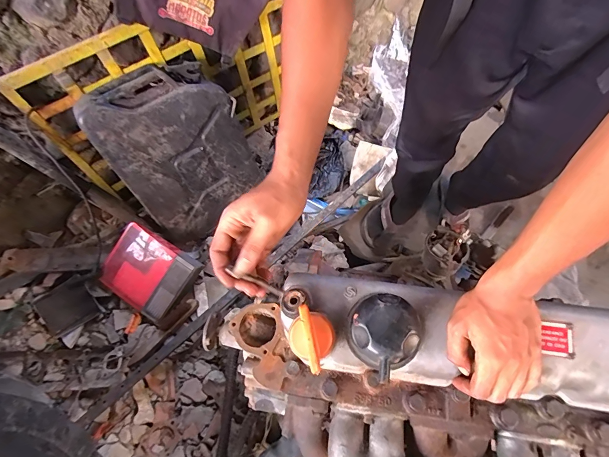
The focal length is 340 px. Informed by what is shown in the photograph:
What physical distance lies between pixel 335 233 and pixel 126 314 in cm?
69.0

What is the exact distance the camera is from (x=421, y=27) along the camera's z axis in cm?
58.6

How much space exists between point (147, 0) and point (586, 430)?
1.093m

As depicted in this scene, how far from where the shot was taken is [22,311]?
0.970m

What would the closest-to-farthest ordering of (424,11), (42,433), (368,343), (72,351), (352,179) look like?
(368,343), (424,11), (42,433), (72,351), (352,179)

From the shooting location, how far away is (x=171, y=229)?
103.8 centimetres

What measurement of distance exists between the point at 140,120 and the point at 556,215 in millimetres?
845

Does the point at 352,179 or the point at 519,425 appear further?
the point at 352,179

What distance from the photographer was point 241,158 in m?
1.043

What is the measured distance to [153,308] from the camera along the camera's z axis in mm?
991

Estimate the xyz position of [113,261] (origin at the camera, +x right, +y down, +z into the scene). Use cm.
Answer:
(-54.2, 9.4, 99.3)

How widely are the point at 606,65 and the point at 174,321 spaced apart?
1.054m

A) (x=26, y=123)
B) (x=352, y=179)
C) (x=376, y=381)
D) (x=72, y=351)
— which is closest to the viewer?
(x=376, y=381)

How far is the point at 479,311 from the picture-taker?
359 millimetres

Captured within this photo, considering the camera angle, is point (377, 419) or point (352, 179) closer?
point (377, 419)

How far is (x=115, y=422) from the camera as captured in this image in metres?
0.907

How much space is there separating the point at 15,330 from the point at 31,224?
313 millimetres

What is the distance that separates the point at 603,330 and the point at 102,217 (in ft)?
3.923

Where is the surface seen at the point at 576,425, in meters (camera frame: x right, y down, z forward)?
(0.341, 0.246, 0.422)

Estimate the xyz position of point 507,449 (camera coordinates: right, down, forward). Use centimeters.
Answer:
(26.2, 28.5, 43.7)

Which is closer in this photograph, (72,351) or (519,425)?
(519,425)

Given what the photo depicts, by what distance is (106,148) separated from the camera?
81.8 cm

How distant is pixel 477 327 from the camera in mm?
354
